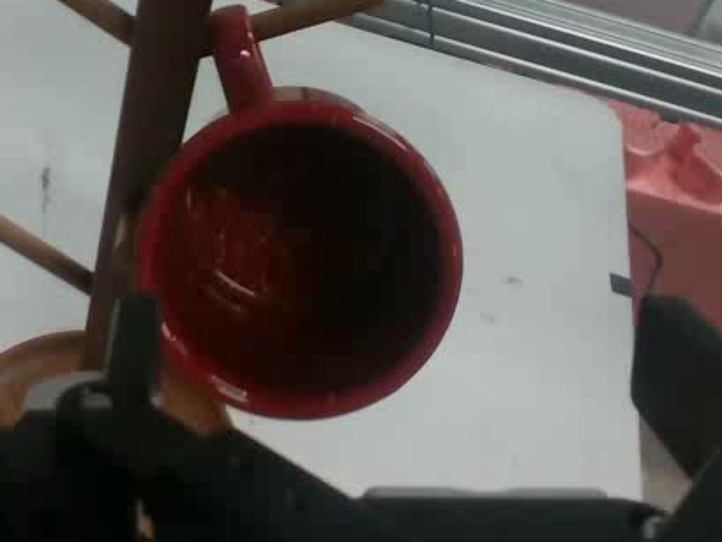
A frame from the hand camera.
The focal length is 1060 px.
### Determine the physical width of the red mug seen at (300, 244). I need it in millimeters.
96 millimeters

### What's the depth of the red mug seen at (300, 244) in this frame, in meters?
0.40 meters

